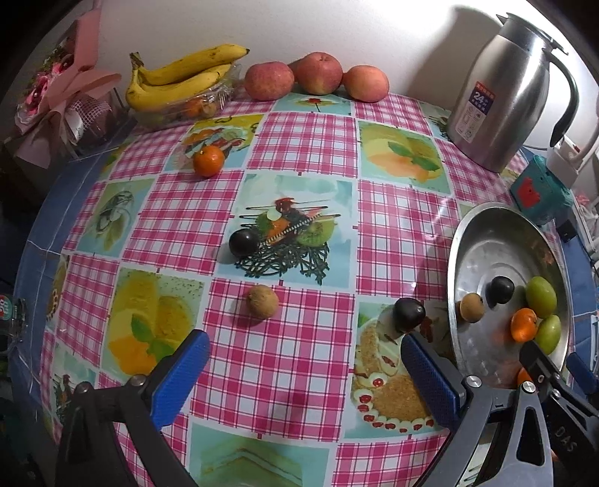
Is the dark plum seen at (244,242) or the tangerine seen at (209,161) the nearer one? The dark plum
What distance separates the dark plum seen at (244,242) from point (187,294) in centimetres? 7.1 cm
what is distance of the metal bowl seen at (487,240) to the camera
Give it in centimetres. 19.9 cm
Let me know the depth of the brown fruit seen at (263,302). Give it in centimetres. 16.0 cm
